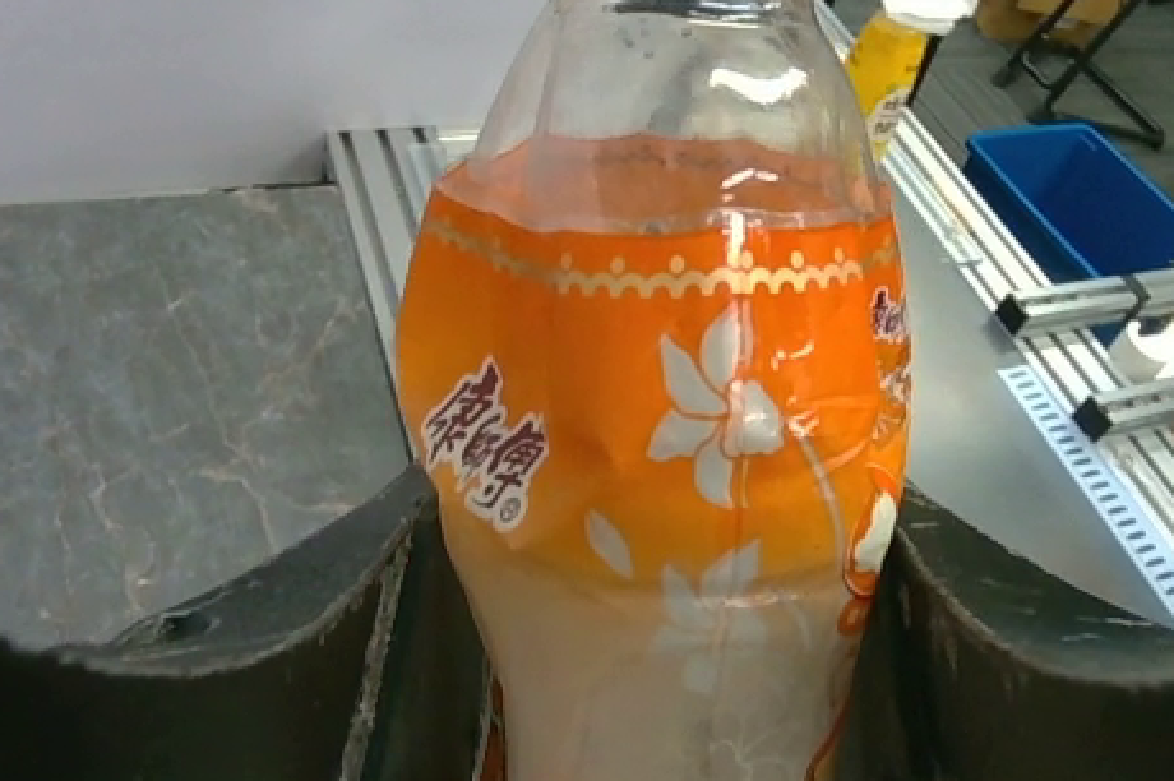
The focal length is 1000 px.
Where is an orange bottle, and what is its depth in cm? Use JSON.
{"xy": [659, 356], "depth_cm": 8.2}
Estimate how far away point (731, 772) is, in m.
0.091
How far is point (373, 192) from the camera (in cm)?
76.5
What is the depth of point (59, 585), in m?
0.512
